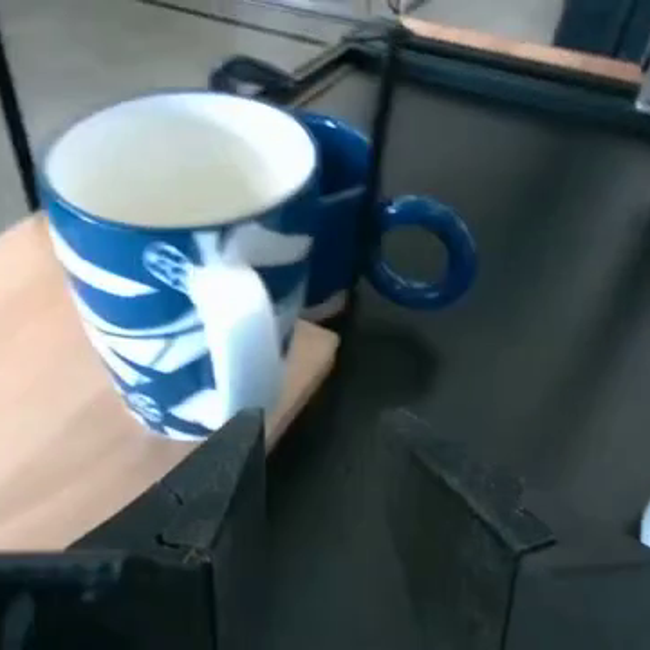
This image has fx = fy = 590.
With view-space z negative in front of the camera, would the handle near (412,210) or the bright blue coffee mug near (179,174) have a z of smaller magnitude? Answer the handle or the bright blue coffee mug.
the bright blue coffee mug

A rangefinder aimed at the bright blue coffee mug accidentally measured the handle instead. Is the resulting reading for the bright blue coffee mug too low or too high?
too high

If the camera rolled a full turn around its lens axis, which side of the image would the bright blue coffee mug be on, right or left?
left

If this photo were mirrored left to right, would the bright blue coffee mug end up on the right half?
yes

